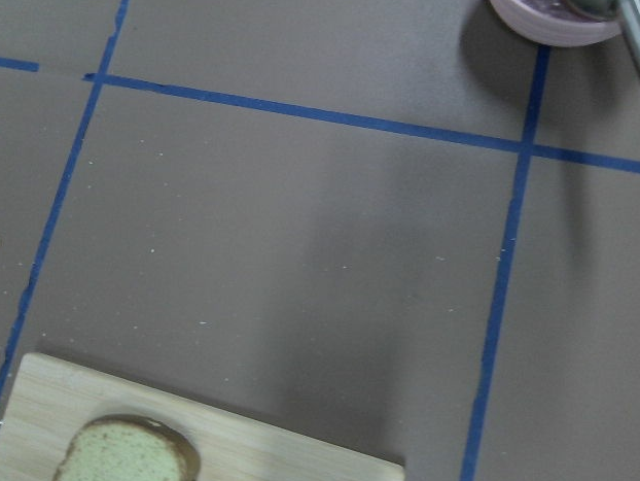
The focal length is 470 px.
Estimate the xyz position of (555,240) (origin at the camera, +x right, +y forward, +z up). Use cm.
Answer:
(18.4, 37.2, 0.0)

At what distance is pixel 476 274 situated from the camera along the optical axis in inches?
14.83

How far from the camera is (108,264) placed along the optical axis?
0.429 m

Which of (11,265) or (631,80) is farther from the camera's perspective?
(11,265)

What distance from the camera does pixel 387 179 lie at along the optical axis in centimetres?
40.1

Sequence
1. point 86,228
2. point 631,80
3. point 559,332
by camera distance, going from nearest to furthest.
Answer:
point 559,332, point 631,80, point 86,228

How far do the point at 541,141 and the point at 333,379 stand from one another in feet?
0.840

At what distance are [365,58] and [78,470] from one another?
412 mm

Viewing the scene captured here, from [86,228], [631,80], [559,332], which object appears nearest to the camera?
[559,332]

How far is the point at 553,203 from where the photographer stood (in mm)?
377

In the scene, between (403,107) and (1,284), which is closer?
(403,107)

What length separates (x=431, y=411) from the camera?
1.193 feet

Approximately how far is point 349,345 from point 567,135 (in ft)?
0.805

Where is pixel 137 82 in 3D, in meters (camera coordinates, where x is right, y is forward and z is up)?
(-0.176, 0.457, 0.152)

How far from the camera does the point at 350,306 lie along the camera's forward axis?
38.8 cm

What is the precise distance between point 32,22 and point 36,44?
0.028 m

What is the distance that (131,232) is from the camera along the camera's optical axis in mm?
431

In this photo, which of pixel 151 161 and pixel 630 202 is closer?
pixel 630 202

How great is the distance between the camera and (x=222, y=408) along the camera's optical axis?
389 mm

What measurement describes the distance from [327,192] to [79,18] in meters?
0.321

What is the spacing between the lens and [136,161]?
0.442m

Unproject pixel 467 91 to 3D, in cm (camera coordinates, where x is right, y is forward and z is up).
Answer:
(12.6, 40.4, 12.7)

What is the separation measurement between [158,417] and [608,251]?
1.232ft
